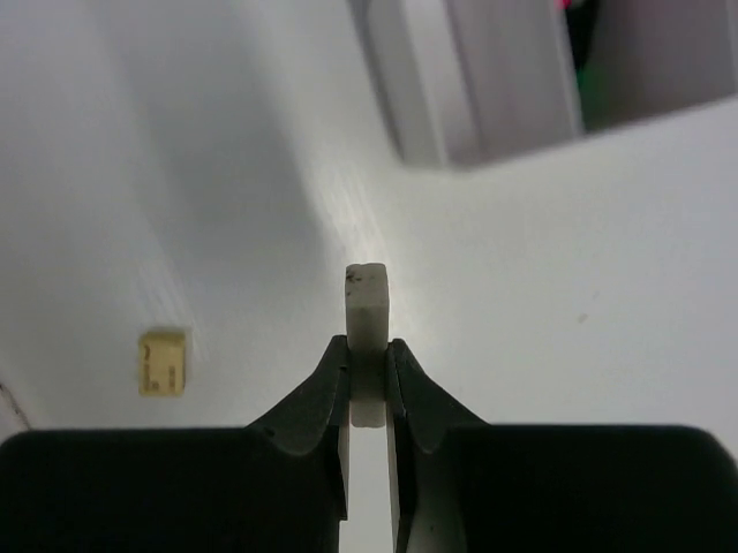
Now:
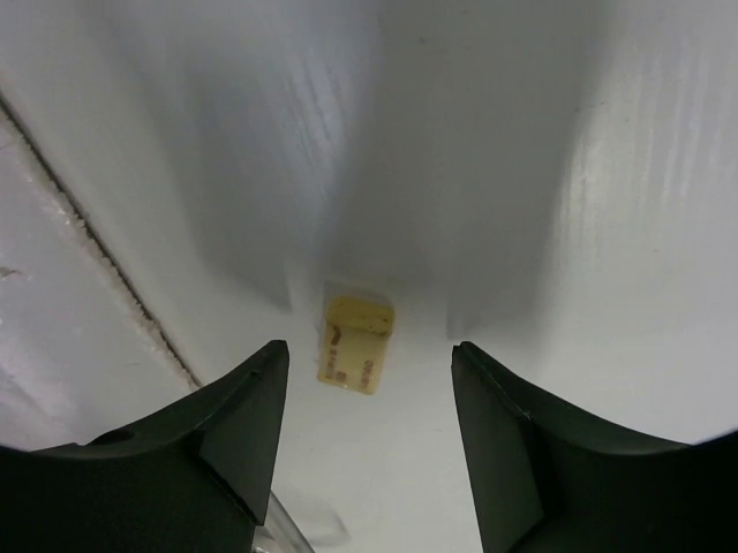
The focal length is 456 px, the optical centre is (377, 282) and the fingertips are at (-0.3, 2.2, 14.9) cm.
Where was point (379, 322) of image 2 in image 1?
[175, 336]
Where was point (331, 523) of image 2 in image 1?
out of view
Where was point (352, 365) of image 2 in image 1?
[161, 374]
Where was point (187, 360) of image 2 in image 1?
[25, 411]
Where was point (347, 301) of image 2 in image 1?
[153, 332]
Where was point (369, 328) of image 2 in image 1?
[168, 340]
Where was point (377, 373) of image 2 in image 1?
[180, 376]
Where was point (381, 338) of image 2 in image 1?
[177, 344]
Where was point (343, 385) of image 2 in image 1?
[158, 393]
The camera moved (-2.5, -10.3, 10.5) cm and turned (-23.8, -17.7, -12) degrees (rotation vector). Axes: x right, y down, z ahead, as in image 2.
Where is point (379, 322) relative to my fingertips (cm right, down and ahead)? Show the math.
Match in image 1: (175, 336)
Lens distortion: small
Without the rotation = (175, 336) rotated by (23.8, 17.7, 12) degrees = (336, 117)
Shift in y = 117 − 322 = -205 px
Pixels from centre = 117 − 282 = -165 px
Depth = (focal length × move down − pixels from centre × move ahead) / shift = (456 × (-10.3) − (-165) × 10.5) / (-205) = (-4696.8 − (-1732.5)) / (-205) = -2964.3 / (-205) = 14.5 cm
Right of the camera = (x − centre x) × depth / focal length = (379 − 377) × 14.5 / 456 = 0.1 cm
Down from the camera = (y − centre y) × depth / focal length = (322 − 282) × 14.5 / 456 = 1.3 cm
Offset = (right, down, depth) − fingertips = (0.1, 1.3, 14.5) − (-0.3, 2.2, 14.9) = (0.4, -0.9, -0.4) cm
Would the fingertips close on that exact spot? yes
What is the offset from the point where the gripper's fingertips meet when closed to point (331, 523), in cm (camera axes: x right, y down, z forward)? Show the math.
Match in image 1: out of view, so can't triangulate
Estimated depth ≈ 25.5 cm
Right of the camera ≈ -2.6 cm
Down from the camera ≈ 13.7 cm
Offset = (right, down, depth) − fingertips = (-2.6, 13.7, 25.5) − (-0.3, 2.2, 14.9) = (-2.3, 11.5, 10.6) cm
Would the fingertips close on that exact spot? no
